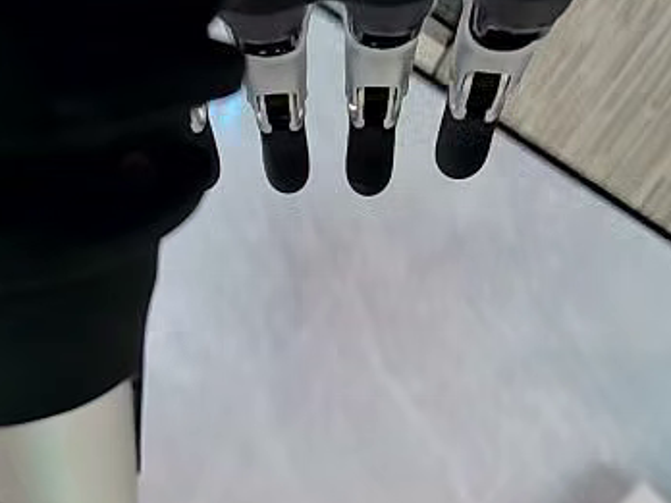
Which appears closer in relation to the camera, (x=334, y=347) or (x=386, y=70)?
(x=386, y=70)

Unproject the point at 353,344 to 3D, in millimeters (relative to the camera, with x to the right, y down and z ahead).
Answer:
(11, 57, 371)

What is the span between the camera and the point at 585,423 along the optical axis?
14.50 inches

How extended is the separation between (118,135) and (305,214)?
30.8 cm

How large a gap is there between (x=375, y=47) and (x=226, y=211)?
0.233 metres

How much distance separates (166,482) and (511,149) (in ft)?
0.991

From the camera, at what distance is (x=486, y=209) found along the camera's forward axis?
1.167ft

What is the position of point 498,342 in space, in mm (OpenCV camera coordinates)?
(97, 55, 365)

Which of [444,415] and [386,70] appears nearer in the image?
[386,70]

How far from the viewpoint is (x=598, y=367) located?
36.3cm

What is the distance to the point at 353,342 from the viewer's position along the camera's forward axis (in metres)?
0.371

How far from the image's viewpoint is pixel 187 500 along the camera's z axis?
0.394 meters

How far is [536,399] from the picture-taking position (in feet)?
1.210

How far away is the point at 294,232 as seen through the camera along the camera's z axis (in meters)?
0.364

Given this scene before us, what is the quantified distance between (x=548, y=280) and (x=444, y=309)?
0.060 meters

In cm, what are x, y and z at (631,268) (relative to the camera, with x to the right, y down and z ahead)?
(16.6, 1.1, 35.4)

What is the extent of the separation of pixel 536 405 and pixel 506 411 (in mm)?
18

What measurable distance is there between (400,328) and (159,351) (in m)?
0.153

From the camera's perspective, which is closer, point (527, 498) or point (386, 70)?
point (386, 70)

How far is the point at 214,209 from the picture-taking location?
36.5 cm

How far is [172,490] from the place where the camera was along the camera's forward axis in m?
0.393
